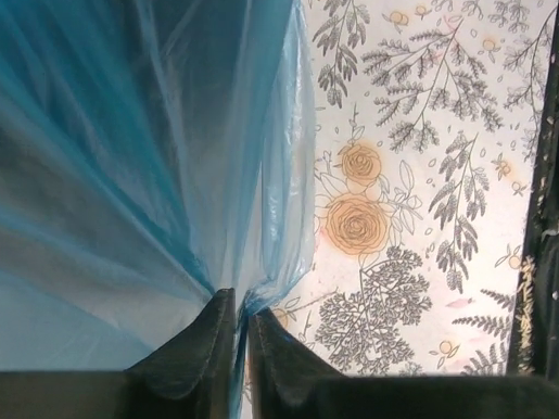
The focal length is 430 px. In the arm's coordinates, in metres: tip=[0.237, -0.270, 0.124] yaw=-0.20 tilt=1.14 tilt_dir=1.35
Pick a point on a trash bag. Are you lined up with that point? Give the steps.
Trash bag: at (109, 138)
Spot straight below the gripper: (234, 327)
Offset right in the image ~ -0.081 m
Offset up in the image ~ 0.115 m
Image right, in the arm's axes = (cos(yaw), sin(yaw)) = (cos(-0.20), sin(-0.20)) = (0.980, -0.199)
Image up, in the arm's axes = (-sin(yaw), cos(yaw)) = (0.199, 0.980)
Move = offset right * image right + offset up * image up = -0.081 * (0.980, -0.199) + 0.115 * (0.199, 0.980) = (-0.056, 0.129) m
New position = tip + move = (0.237, -0.270) + (-0.056, 0.129) = (0.181, -0.141) m
Distance to move = sqrt((-0.056)**2 + 0.129**2) = 0.141 m
Lined up (within 0.02 m)? 0.141 >= 0.02, so no
